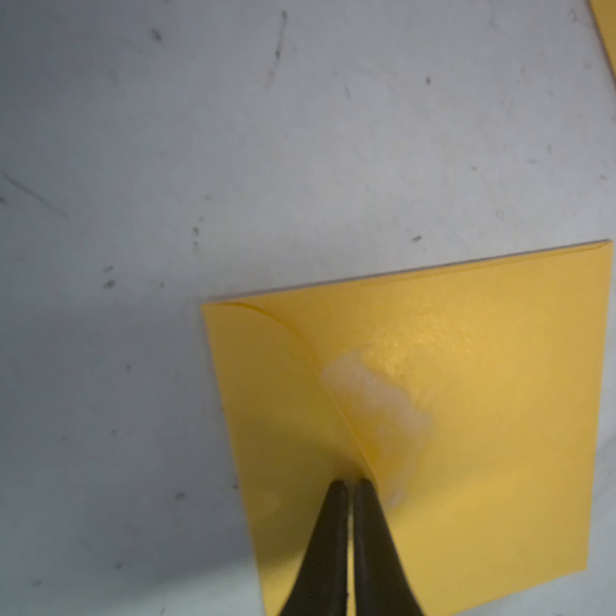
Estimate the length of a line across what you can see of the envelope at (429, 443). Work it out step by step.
Real size ≈ 10.1 cm
Opposite edges: (237, 473), (598, 418)
Size in pixels = sqrt((598 - 237)^2 + (473 - 418)^2) = 365 px
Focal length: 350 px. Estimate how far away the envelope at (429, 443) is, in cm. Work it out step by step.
Depth = focal length * real size / size in pixels = 350 * 10.1 / 365 = 9.7 cm
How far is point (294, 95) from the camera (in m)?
0.067
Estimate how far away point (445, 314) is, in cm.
8.4
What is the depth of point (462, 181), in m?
0.077
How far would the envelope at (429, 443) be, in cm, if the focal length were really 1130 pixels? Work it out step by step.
Depth = focal length * real size / size in pixels = 1130 * 10.1 / 365 = 31.3 cm
